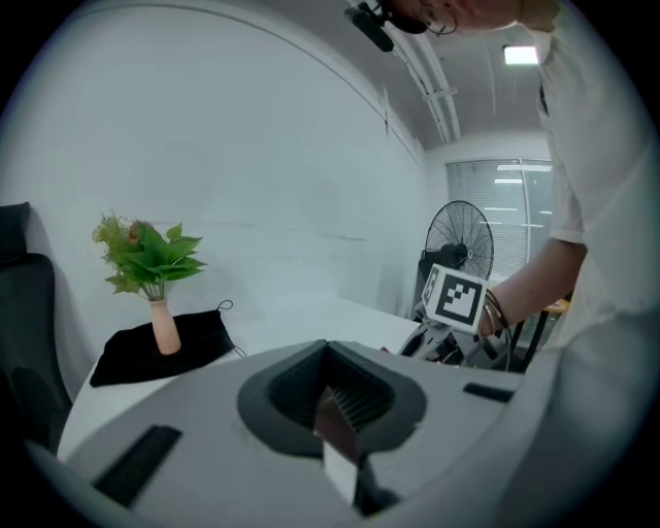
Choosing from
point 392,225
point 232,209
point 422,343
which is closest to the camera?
point 422,343

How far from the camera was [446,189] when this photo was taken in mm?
1841

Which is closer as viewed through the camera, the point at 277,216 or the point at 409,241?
the point at 277,216

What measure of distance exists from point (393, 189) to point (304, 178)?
87.9 cm

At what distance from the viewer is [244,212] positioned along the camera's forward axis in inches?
18.04

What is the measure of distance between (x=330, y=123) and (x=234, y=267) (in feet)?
2.712

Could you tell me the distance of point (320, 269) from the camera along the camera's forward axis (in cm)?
71.1

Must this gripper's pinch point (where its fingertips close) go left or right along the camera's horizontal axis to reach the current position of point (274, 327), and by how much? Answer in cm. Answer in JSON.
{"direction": "left", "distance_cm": 18.0}

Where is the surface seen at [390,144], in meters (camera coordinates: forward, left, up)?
(1.092, -0.516, 1.023)

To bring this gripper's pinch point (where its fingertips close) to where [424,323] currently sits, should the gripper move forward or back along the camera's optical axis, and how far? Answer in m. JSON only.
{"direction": "forward", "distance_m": 0.117}

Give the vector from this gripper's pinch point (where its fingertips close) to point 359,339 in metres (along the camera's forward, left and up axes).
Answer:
(0.294, -0.074, -0.158)

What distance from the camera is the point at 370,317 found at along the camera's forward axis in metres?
0.565

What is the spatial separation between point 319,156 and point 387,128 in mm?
975

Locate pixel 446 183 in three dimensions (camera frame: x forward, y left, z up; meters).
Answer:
(1.828, -1.708, 1.197)

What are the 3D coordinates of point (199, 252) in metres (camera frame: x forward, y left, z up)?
(0.379, 0.384, 0.035)

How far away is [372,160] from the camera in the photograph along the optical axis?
0.921 meters

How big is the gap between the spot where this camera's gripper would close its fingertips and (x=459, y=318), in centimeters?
14.7

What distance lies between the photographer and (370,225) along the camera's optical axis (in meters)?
0.961

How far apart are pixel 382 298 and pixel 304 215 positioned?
2.991 feet

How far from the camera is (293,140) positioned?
1.741 ft

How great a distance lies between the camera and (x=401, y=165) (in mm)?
1271

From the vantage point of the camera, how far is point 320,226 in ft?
2.230

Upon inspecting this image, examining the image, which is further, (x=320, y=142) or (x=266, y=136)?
(x=320, y=142)

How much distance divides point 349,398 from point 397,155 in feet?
5.523

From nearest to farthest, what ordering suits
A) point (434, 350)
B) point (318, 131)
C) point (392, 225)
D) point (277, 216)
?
1. point (434, 350)
2. point (277, 216)
3. point (318, 131)
4. point (392, 225)

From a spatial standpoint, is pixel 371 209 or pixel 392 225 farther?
pixel 392 225

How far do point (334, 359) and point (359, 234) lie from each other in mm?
846
